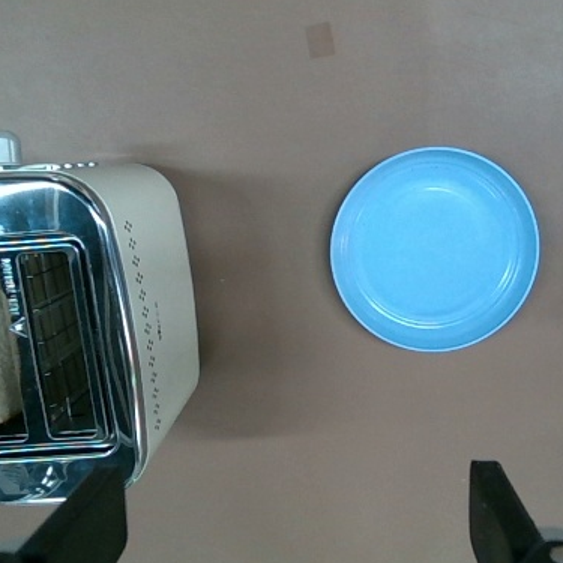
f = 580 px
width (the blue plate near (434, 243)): 0.199 meters
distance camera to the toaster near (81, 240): 0.395 meters
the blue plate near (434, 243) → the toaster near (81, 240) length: 0.320 meters
